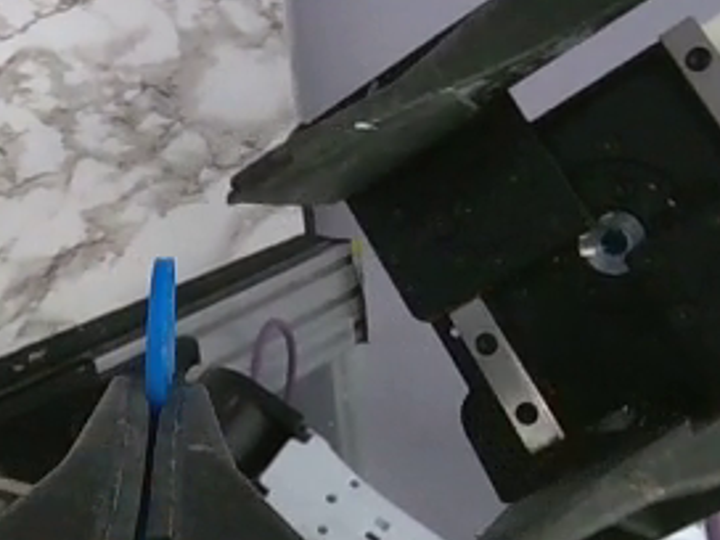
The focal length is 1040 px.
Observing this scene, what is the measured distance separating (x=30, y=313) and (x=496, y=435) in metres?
0.408

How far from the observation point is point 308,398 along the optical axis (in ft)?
2.807

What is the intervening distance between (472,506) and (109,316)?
0.370 m

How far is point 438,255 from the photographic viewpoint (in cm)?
26.8

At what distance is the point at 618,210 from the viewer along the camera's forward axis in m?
0.267

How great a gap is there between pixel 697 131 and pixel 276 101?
54.9cm

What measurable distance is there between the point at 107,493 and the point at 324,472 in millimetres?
472

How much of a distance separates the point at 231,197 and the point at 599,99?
0.112 m

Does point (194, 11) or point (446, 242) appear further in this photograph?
point (194, 11)

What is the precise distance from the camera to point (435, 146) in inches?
10.36

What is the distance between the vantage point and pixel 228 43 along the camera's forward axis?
73.4 centimetres

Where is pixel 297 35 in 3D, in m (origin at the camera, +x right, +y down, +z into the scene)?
(-0.052, -0.189, 0.839)

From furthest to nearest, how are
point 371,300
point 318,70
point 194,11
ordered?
point 371,300
point 318,70
point 194,11

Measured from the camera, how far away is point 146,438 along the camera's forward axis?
4.54 inches

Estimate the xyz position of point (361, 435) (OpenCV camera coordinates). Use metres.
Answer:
(-0.001, 0.144, 0.916)

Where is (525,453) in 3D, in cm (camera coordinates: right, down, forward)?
(4.0, 4.6, 26.7)

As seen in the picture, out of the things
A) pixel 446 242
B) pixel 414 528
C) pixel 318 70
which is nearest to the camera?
pixel 446 242

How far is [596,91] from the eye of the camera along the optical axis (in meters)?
0.273

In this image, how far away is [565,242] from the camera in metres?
0.260

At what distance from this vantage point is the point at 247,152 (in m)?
0.763

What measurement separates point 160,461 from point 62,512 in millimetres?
17

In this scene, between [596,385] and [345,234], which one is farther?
[345,234]

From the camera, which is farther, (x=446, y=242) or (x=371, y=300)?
(x=371, y=300)
